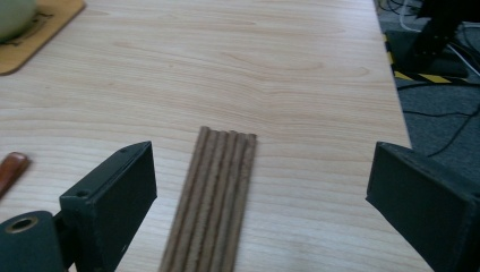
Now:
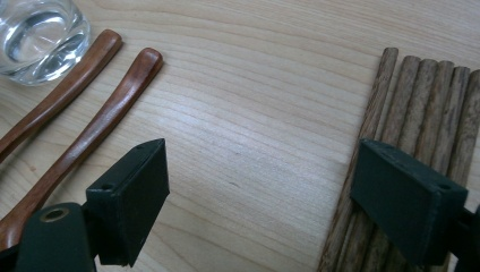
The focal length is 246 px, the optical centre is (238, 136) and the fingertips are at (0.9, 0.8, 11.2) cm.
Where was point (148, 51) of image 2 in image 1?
[14, 155]
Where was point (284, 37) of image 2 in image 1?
[132, 128]
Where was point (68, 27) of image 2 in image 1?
out of view
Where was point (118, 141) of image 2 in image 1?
out of view
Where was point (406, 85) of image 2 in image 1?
[209, 150]
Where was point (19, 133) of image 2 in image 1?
out of view
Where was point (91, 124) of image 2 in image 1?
out of view
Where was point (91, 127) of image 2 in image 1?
out of view
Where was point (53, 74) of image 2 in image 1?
out of view
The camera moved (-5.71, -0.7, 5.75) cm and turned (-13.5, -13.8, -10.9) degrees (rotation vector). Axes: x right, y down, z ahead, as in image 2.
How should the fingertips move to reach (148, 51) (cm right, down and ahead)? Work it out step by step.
Match in image 1: (14, 155)
Lens distortion: small
Corrected for the turn = (14, 155) rotated by (13.5, 13.8, 10.9) degrees = (105, 66)
Disparity in x = 105 - 148 = -43 px
Pixels from centre = 105 - 238 = -133 px
Depth = (focal length × move right - pixels from centre × move ahead) / disparity = (246 × (-5.71) - (-133) × 5.75) / (-43) = (-1404.66 - (-764.75)) / (-43) = -639.91 / (-43) = 14.9 cm
Right of the camera = (x - centre x) × depth / focal length = (148 - 238) × 14.9 / 246 = -5.5 cm
Down from the camera = (y - centre y) × depth / focal length = (51 - 136) × 14.9 / 246 = -5.1 cm
From the fingertips = (right, down, depth) - fingertips = (-5.5, -5.1, 14.9) - (0.9, 0.8, 11.2) = (-6.4, -5.9, 3.7) cm
Is that point where the fingertips would close? no
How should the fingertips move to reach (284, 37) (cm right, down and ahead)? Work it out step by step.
Match in image 1: (132, 128)
Lens distortion: small
Corrected for the turn = (132, 128) rotated by (13.5, 13.8, 10.9) degrees = (202, 57)
Disparity in x = 202 - 284 = -82 px
Pixels from centre = 202 - 238 = -36 px
Depth = (focal length × move right - pixels from centre × move ahead) / disparity = (246 × (-5.71) - (-36) × 5.75) / (-82) = (-1404.66 - (-207)) / (-82) = -1197.66 / (-82) = 14.6 cm
Right of the camera = (x - centre x) × depth / focal length = (284 - 238) × 14.6 / 246 = 2.7 cm
Down from the camera = (y - centre y) × depth / focal length = (37 - 136) × 14.6 / 246 = -5.9 cm
From the fingertips = (right, down, depth) - fingertips = (2.7, -5.9, 14.6) - (0.9, 0.8, 11.2) = (1.8, -6.7, 3.4) cm
Is that point where the fingertips would close? no
